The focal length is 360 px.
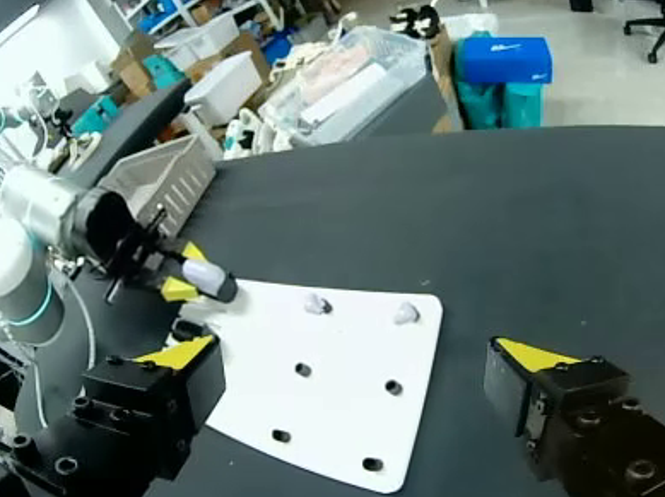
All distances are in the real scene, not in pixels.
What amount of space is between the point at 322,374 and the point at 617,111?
170.3cm

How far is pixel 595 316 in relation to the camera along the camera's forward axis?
0.212 meters

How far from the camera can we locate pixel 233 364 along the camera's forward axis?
33.1 centimetres

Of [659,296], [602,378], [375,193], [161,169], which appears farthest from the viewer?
[161,169]

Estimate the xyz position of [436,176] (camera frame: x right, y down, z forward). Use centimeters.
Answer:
(11.1, -7.6, 36.8)

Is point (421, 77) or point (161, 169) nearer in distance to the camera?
point (161, 169)

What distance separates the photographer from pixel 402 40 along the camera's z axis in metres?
0.694

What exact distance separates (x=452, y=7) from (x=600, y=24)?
133.5cm

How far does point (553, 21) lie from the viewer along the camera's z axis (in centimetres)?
176.0

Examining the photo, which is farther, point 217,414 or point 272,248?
point 272,248

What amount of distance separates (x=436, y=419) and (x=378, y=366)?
0.202ft

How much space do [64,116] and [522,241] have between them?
1.776m

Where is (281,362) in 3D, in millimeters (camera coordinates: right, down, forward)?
(-46, 103, 309)

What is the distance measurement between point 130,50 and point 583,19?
3812 millimetres

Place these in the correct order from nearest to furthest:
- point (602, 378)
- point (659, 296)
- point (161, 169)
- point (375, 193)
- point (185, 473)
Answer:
point (602, 378)
point (659, 296)
point (185, 473)
point (375, 193)
point (161, 169)

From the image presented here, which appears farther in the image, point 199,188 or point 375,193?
point 199,188

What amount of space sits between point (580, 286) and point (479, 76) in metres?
1.111

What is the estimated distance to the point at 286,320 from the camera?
0.335 m

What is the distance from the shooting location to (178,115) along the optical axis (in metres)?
1.502

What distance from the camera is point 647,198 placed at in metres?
0.230

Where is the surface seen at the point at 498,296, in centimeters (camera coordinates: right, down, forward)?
(13.0, 4.0, 26.3)

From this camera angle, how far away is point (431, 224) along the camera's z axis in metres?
0.335

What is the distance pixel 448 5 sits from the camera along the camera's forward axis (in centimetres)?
249.0
